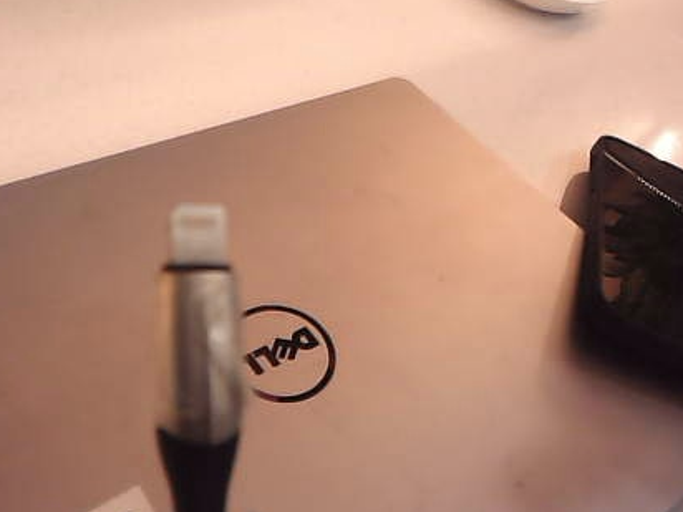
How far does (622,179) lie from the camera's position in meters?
0.377

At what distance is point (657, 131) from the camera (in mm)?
461

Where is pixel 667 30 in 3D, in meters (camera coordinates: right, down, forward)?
(0.233, -0.162, 0.560)

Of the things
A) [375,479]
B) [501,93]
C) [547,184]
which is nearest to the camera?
[375,479]

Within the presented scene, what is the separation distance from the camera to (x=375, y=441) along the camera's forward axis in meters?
0.246

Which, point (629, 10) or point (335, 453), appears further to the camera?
point (629, 10)

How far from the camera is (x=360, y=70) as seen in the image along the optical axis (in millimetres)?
430

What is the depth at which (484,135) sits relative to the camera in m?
0.416

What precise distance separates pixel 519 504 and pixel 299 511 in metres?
0.072

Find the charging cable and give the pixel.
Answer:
(199, 391)

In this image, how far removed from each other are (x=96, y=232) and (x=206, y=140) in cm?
7.3

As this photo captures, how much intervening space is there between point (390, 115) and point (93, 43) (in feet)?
0.525

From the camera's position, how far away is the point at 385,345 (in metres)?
0.274

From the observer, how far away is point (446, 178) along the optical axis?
0.349 metres

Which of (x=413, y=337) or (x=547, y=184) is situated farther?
(x=547, y=184)

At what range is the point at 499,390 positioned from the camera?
0.899 feet

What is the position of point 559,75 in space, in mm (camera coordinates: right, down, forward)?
(135, -113, 479)

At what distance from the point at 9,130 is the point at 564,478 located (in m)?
0.267
